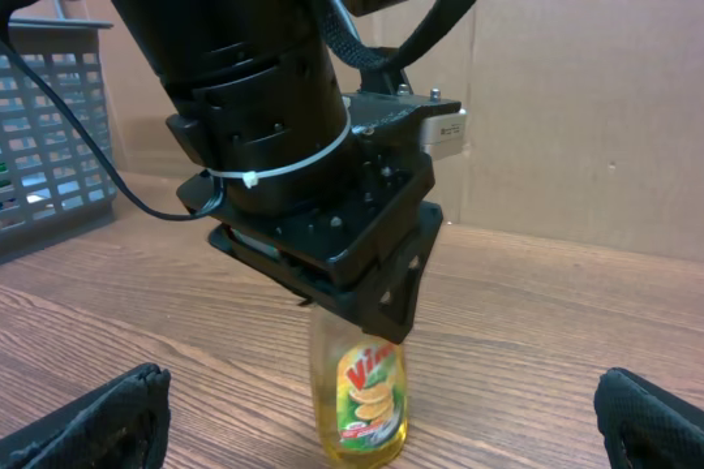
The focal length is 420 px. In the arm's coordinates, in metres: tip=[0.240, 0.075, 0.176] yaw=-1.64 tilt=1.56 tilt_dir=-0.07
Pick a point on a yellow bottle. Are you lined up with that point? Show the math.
Yellow bottle: pixel (356, 362)
Spot straight below the gripper: below the picture
Error right in the picture: about -0.021 m
Error up in the picture: about 0.110 m
Picture right, in the arm's axes = (cos(yaw), sin(yaw)) = (cos(-1.64), sin(-1.64)) = (-0.069, -0.998)
Picture up, in the arm's axes = (-sin(yaw), cos(yaw)) = (0.998, -0.069)
Move = error right * picture right + error up * picture up = -0.021 * (-0.069, -0.998) + 0.110 * (0.998, -0.069) = (0.111, 0.013) m
Goal = tip + move = (0.240, 0.075) + (0.111, 0.013) = (0.351, 0.088) m
Distance to move = sqrt(0.111^2 + 0.013^2) = 0.112 m
Lined up (within 0.02 m)? 0.112 >= 0.02, so no
